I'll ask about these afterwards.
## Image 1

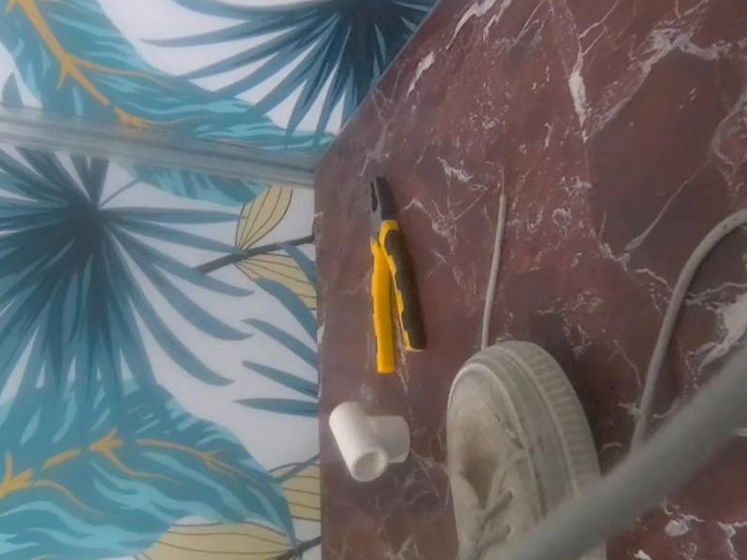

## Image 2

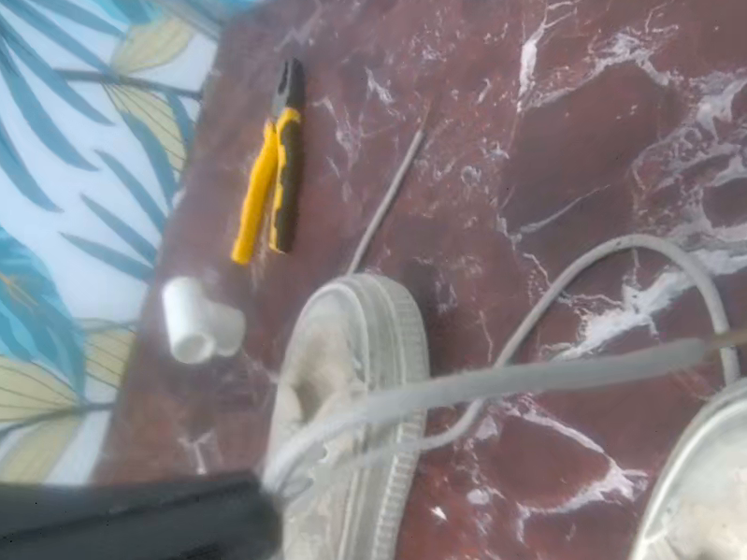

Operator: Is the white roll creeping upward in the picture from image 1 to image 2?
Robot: yes
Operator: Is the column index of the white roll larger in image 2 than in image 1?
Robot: no
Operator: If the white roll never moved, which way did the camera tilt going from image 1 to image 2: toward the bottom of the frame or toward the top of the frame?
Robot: toward the bottom of the frame
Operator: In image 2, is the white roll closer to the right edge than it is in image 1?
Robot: no
